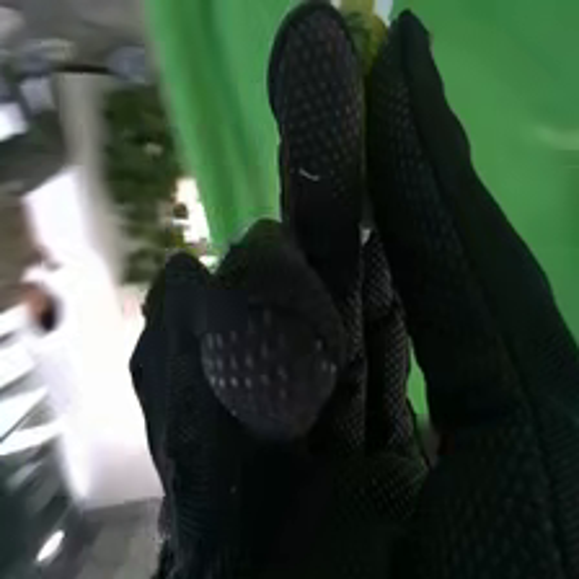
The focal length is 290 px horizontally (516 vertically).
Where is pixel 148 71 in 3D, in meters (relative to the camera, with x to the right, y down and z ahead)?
(-1.185, -1.005, 2.391)

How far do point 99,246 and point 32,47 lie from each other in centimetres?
87.9

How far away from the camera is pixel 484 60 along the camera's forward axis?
99.8cm

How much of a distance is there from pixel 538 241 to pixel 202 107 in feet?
4.48

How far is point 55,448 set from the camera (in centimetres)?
280.8

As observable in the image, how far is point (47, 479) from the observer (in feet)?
9.34

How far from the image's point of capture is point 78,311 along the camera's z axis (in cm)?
253.7

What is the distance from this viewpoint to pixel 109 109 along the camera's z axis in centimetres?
242.6

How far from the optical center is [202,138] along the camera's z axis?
1238mm

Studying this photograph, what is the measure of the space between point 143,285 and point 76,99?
3.234 ft

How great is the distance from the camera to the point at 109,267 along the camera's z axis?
2.51 metres

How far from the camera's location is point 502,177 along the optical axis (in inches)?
42.11

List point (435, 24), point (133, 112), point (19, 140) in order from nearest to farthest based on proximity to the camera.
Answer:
point (435, 24)
point (19, 140)
point (133, 112)

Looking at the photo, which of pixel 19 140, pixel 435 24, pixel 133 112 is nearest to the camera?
pixel 435 24

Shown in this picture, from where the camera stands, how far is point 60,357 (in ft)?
8.64

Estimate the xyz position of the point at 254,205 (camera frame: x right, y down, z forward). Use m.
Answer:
(-0.172, -0.211, 1.336)

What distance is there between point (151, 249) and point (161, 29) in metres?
1.74

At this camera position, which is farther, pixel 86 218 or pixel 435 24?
pixel 86 218

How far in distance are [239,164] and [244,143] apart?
0.06 meters

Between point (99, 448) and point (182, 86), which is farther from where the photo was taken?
point (99, 448)

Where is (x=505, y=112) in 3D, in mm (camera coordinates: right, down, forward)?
(752, -348, 1021)

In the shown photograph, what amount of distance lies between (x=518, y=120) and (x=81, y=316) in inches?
121.88

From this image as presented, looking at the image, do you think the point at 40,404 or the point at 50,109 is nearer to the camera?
the point at 50,109
